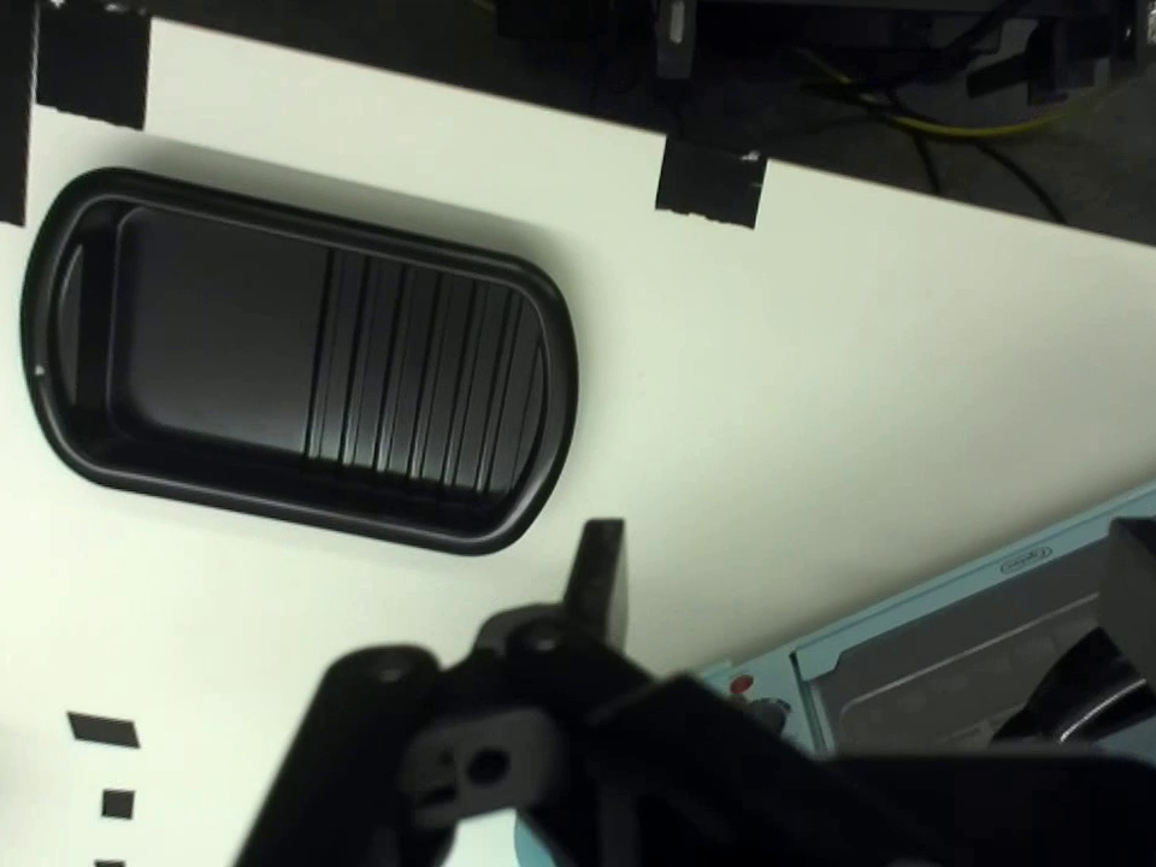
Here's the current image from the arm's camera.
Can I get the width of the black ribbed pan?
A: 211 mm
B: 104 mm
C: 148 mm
C
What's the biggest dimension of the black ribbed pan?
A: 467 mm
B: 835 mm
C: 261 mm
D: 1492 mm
C
